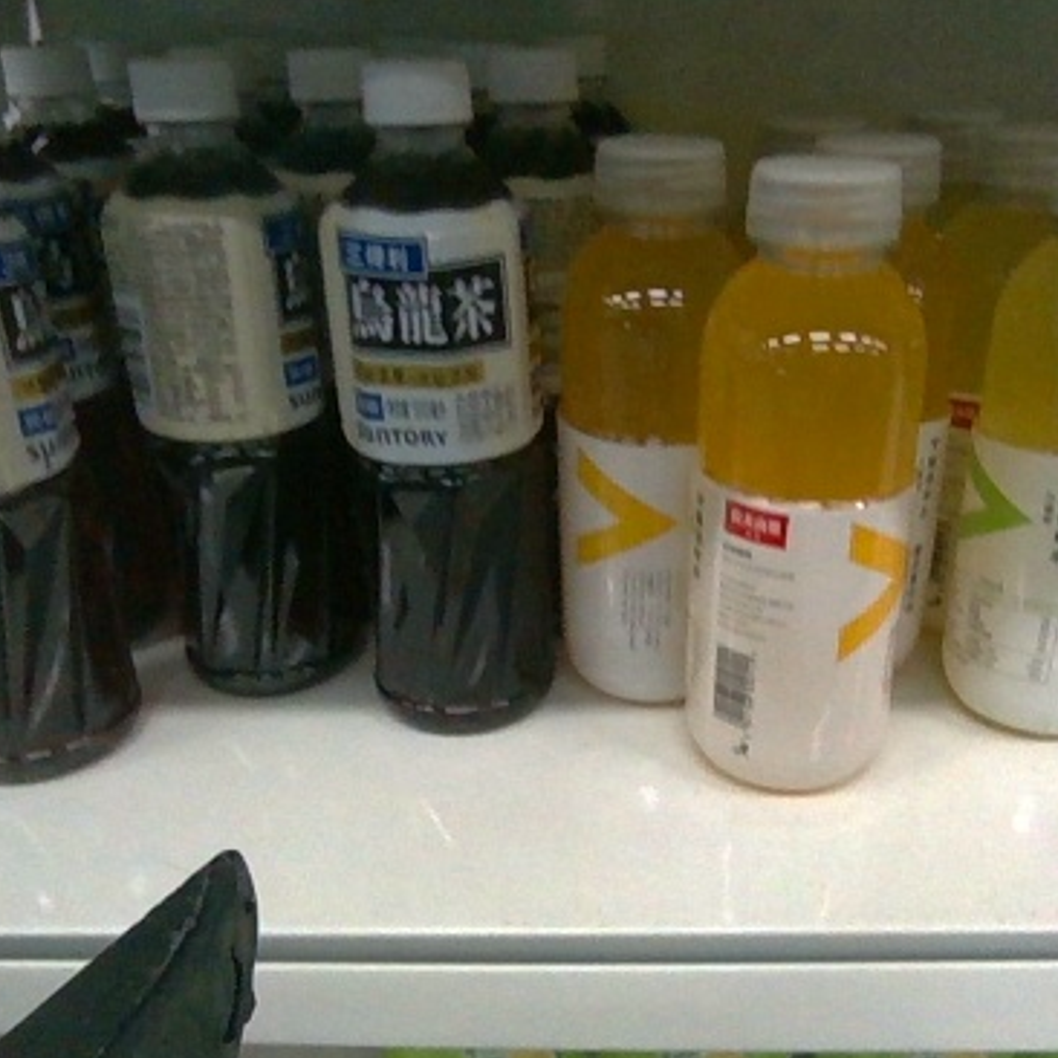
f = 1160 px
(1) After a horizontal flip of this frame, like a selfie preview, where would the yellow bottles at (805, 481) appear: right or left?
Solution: Left
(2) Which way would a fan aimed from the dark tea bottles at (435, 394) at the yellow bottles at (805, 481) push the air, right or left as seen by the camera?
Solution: Right
